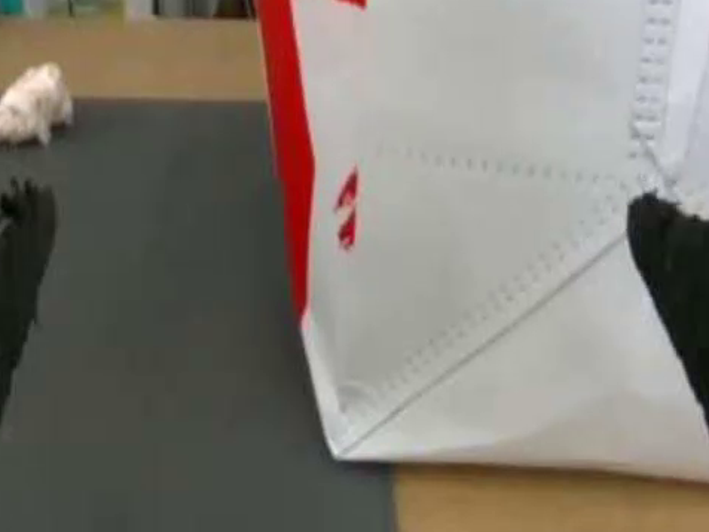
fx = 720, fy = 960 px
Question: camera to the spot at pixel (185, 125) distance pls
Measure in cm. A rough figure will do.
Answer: about 55 cm

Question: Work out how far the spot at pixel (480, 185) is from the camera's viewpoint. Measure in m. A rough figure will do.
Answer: about 0.24 m

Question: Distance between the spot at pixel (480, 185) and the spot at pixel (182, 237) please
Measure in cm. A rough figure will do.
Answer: about 22 cm

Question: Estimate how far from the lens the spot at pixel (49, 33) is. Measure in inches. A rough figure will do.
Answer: about 29 in

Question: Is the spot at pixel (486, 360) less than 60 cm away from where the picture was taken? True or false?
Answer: true

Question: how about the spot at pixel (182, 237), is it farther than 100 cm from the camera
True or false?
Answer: false

